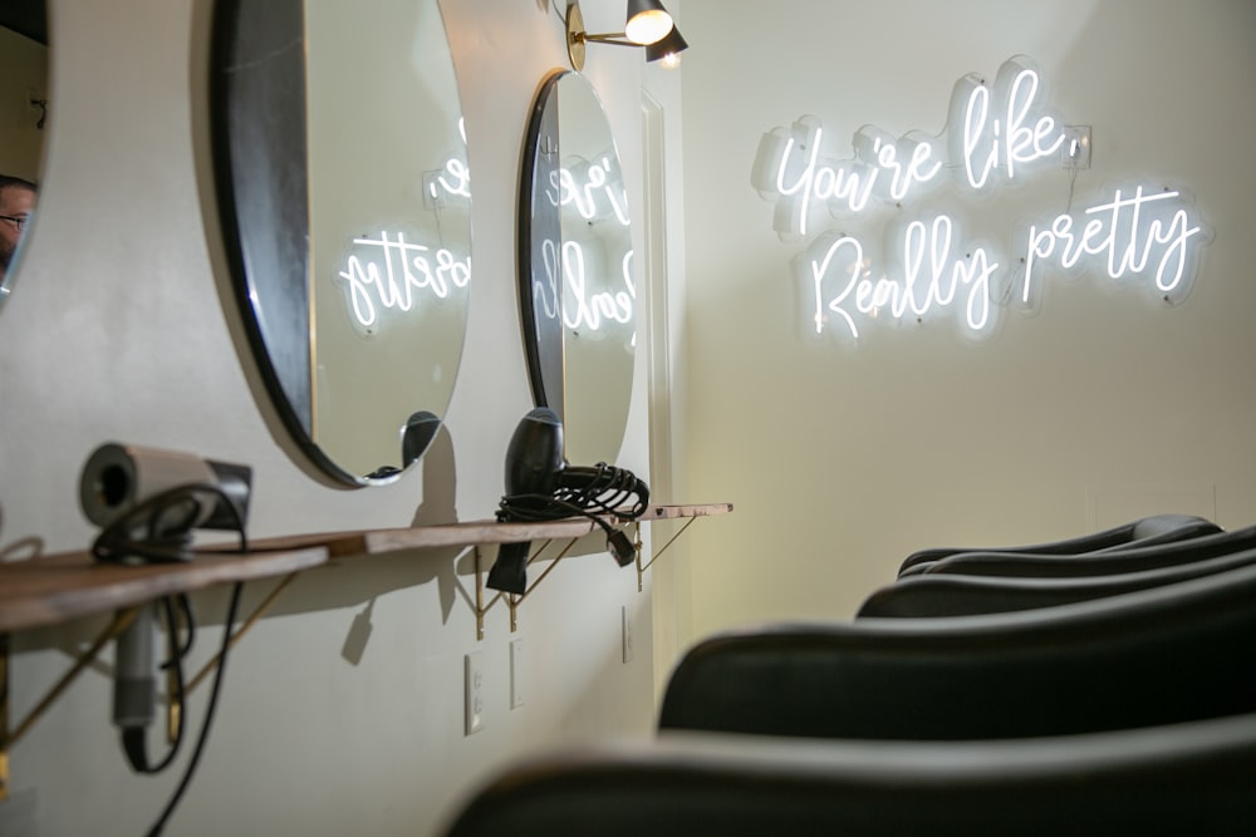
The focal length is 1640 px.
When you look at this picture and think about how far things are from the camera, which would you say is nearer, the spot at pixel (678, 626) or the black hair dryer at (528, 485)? black hair dryer at (528, 485)
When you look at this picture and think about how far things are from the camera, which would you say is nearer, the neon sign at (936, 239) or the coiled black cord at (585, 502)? coiled black cord
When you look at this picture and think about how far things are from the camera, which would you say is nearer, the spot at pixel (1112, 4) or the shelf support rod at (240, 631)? shelf support rod at (240, 631)
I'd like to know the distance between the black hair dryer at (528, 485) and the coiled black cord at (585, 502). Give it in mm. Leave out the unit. 84
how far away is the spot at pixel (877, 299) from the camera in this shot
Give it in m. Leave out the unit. 3.680
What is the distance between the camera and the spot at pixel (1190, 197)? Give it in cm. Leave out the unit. 341.2
